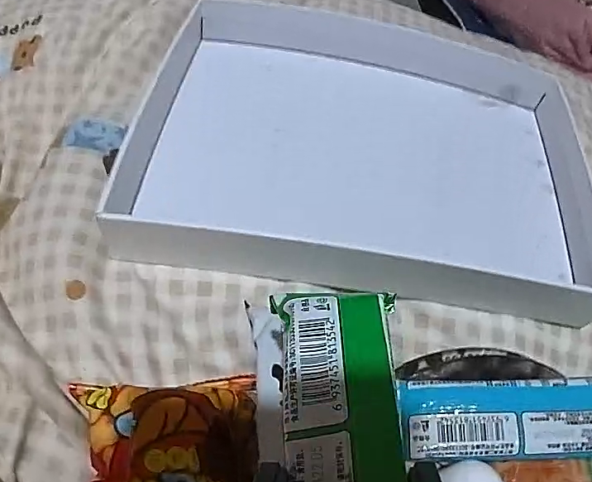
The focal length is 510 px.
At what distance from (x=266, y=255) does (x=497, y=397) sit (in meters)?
0.121

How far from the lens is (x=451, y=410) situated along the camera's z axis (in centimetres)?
19.0

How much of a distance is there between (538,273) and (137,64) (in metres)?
0.285

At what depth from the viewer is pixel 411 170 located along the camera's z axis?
0.303m

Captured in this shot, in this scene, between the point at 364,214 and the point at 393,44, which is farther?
the point at 393,44

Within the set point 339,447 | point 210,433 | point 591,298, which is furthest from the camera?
point 591,298

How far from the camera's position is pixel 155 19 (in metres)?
0.337

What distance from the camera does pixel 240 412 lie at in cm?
18.2

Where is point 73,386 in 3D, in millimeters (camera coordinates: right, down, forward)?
(-96, 57, 195)

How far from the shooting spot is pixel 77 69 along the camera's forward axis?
32.3cm

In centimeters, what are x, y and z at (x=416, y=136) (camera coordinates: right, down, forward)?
(7.6, -7.0, 32.1)

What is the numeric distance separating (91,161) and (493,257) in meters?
0.231

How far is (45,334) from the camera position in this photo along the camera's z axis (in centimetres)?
21.3

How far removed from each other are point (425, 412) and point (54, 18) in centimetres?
37.9

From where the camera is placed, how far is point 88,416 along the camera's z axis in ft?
0.608

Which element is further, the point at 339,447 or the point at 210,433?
the point at 210,433

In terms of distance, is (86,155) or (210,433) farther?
(86,155)

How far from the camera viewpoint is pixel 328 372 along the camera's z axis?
0.134 metres

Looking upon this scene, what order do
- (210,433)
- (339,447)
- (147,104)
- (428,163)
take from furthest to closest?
(428,163), (147,104), (210,433), (339,447)

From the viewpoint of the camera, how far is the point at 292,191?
11.14 inches

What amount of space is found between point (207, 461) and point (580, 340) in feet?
0.722

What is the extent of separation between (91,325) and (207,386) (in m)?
0.066

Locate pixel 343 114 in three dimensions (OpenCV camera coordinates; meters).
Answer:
(0.029, -0.082, 0.322)
